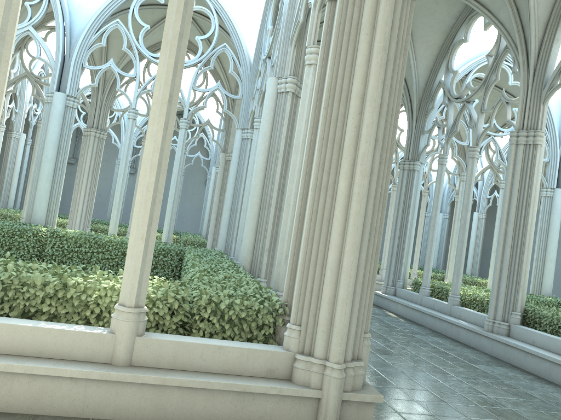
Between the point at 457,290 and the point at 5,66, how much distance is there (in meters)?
9.37

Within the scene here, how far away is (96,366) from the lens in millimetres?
3637

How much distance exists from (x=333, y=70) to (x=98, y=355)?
3.01 meters

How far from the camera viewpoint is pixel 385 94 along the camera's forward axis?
410 cm

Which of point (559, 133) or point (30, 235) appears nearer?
point (30, 235)

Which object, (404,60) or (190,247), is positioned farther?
(190,247)

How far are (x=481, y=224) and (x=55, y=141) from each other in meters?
19.8

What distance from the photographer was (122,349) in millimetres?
3724

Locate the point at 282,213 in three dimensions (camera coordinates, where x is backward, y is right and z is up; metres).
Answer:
(-7.92, 0.03, -0.06)

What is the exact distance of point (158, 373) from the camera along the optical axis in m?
3.69

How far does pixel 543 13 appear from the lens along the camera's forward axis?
8754mm

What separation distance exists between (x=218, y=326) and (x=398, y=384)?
2.61 m

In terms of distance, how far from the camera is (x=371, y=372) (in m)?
6.06

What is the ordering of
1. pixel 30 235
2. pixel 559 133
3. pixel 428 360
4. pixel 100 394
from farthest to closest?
pixel 559 133, pixel 30 235, pixel 428 360, pixel 100 394

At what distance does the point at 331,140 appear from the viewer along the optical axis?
4126mm

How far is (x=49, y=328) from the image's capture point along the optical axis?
3.65 meters

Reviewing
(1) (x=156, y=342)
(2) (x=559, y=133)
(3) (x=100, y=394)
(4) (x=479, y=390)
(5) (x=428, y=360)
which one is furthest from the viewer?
(2) (x=559, y=133)

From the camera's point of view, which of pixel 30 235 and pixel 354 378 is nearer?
pixel 354 378

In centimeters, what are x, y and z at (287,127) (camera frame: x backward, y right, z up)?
(-780, 12, 133)

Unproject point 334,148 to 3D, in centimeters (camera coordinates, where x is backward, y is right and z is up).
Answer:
(-410, 46, 52)

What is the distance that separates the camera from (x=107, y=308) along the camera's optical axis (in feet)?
13.8

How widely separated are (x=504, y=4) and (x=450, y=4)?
2.72 meters

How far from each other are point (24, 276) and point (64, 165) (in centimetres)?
840
